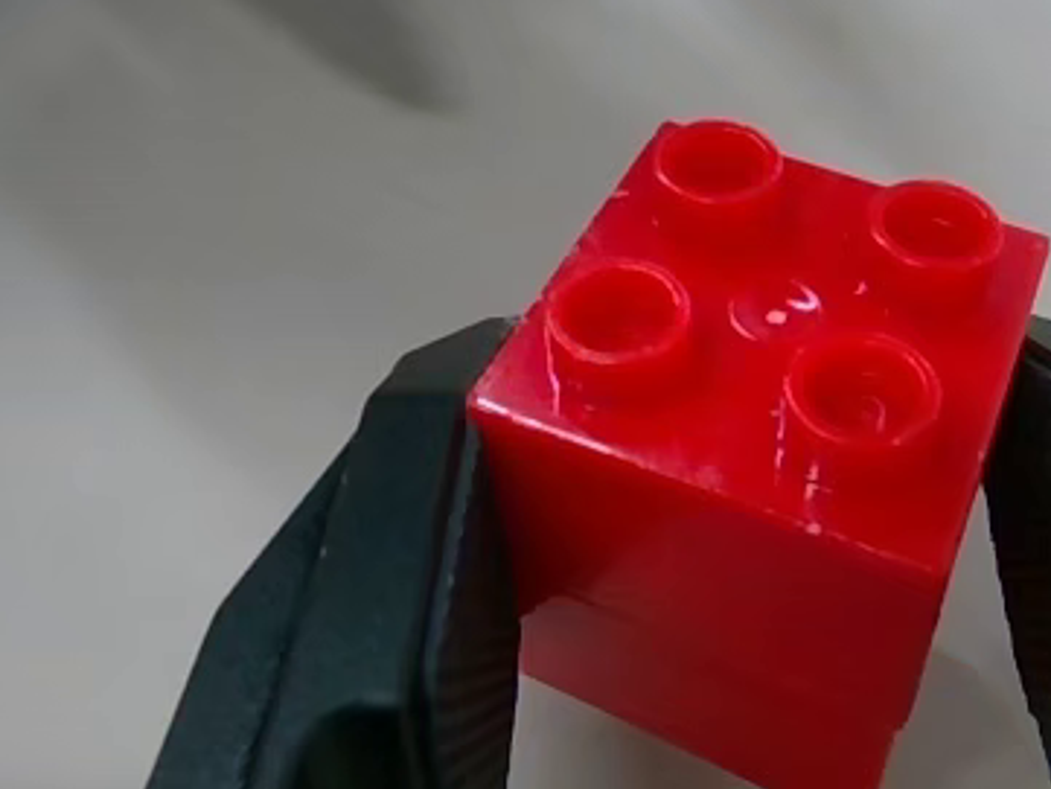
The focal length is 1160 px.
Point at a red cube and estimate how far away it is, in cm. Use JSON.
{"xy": [740, 409], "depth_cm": 7.5}
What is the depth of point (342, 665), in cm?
5.9
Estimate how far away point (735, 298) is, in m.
0.08
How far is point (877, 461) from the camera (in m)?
0.07
